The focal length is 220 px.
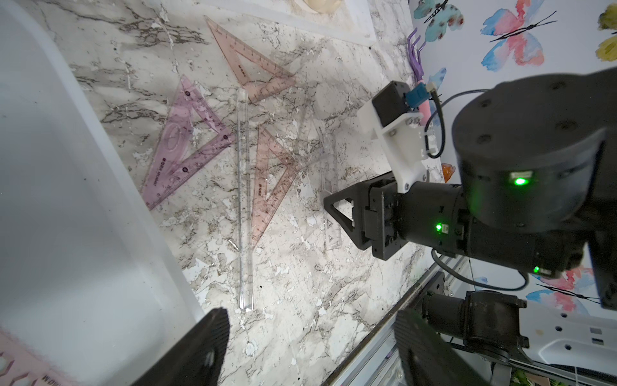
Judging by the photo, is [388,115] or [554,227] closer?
[554,227]

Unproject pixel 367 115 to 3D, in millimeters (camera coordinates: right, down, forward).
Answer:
(51, -69, 197)

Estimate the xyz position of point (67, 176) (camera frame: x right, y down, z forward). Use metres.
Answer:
(-0.169, -0.014, 0.149)

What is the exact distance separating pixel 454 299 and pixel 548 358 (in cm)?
12.4

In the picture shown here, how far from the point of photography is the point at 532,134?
0.085 meters

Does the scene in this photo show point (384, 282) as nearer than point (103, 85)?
No

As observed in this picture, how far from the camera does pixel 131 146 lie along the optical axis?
17.3 centimetres

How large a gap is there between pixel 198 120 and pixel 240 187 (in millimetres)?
72

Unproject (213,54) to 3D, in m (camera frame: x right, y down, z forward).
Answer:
(-0.101, -0.138, 0.223)

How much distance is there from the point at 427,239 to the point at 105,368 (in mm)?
247

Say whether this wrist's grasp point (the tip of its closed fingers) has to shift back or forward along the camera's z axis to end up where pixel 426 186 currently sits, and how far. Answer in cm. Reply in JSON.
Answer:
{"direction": "forward", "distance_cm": 8.8}

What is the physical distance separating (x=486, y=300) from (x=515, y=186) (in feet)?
1.122

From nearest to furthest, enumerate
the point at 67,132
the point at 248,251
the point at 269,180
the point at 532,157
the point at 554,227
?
the point at 532,157 < the point at 554,227 < the point at 67,132 < the point at 248,251 < the point at 269,180

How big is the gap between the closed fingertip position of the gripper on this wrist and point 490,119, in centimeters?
11.8

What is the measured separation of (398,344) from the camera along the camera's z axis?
0.093 m

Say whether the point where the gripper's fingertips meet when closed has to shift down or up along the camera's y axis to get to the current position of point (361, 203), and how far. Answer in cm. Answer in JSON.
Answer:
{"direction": "up", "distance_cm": 4.5}

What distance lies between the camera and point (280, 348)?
0.766ft

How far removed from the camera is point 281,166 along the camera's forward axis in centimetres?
26.0

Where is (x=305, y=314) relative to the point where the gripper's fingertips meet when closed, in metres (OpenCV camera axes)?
(-0.007, 0.081, 0.163)

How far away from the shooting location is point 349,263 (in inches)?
12.38

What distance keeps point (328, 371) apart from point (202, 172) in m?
0.266

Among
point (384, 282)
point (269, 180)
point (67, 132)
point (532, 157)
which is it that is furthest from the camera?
point (384, 282)

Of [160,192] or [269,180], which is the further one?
[269,180]

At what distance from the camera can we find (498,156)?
0.290 feet

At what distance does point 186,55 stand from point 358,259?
0.313m

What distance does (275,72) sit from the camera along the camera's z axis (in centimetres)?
27.1

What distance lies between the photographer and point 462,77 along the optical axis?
1.845 ft
